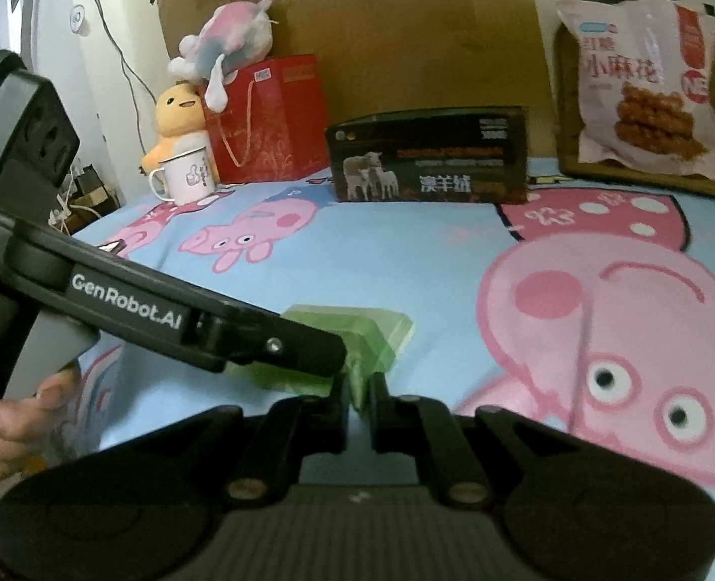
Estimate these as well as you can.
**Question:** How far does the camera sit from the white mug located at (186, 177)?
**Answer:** Roughly 21.8 inches.

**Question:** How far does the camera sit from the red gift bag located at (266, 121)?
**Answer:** Roughly 20.5 inches.

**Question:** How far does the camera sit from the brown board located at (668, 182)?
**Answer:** Roughly 11.5 inches.

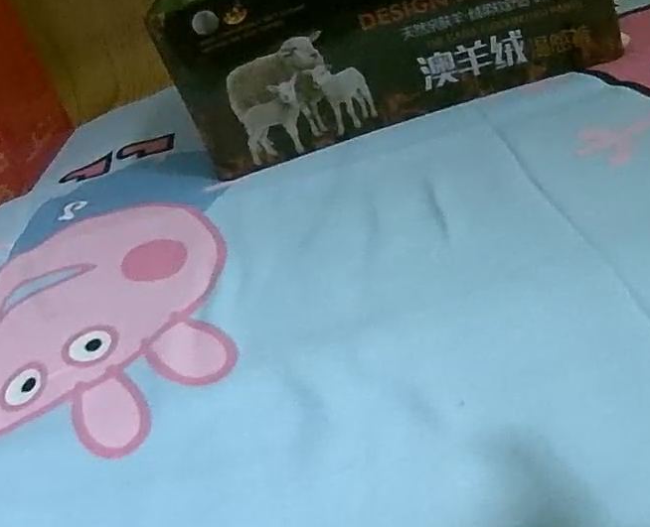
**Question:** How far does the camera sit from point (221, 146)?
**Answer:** Roughly 12.9 inches.

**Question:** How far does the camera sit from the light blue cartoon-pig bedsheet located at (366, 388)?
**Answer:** Roughly 7.9 inches.

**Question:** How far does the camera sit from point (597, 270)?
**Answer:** Roughly 8.3 inches.

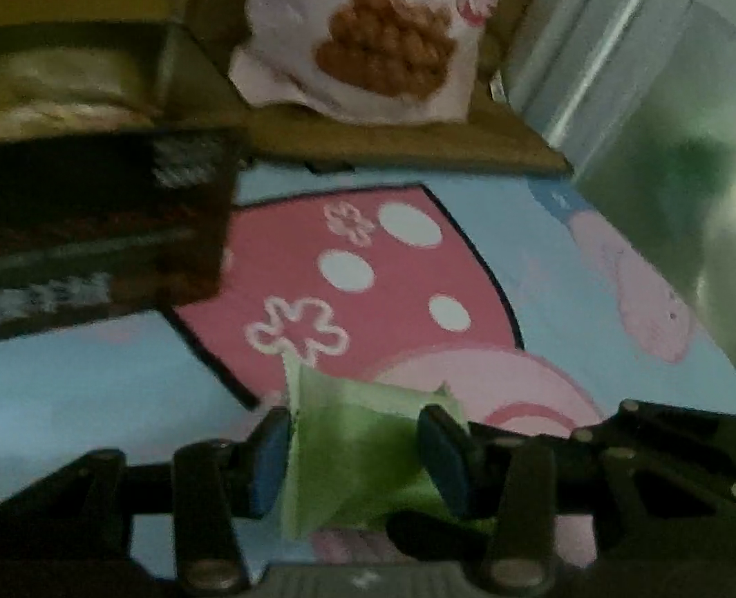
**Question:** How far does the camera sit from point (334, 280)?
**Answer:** Roughly 9.7 inches.

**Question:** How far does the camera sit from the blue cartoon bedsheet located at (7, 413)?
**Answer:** Roughly 5.6 inches.

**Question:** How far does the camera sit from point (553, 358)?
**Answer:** Roughly 10.4 inches.

